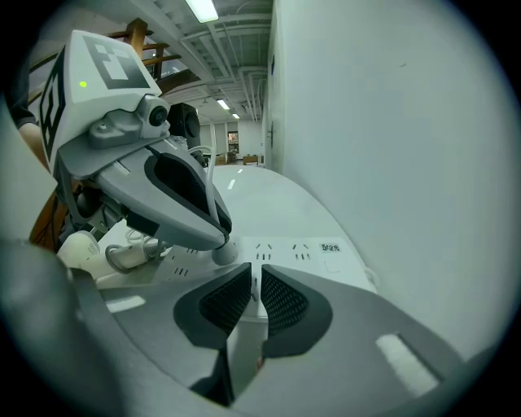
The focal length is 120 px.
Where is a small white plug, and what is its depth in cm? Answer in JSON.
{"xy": [225, 252], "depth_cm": 12.5}
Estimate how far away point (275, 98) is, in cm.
88.4
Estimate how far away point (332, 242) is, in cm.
14.6
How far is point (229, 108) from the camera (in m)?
3.364
